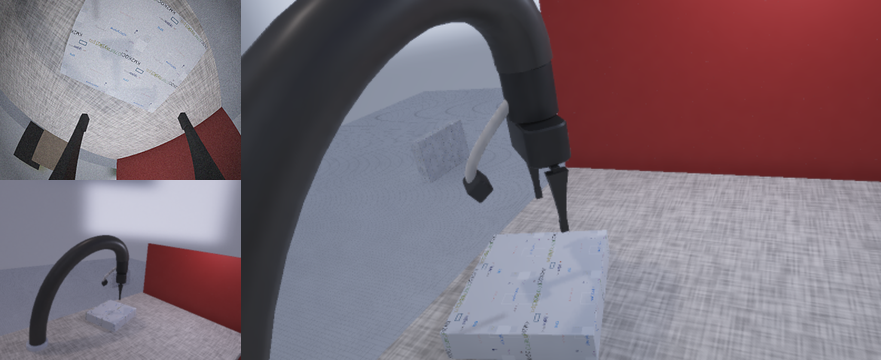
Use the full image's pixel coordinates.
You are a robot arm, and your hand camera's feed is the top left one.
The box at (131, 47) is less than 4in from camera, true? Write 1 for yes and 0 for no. 0
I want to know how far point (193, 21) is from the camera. approx. 5.7in
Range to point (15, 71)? approx. 9.0in
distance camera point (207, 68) approx. 8.2in
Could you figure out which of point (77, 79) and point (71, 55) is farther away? point (77, 79)
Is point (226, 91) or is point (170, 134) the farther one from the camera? point (226, 91)
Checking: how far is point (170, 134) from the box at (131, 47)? approx. 17.2in
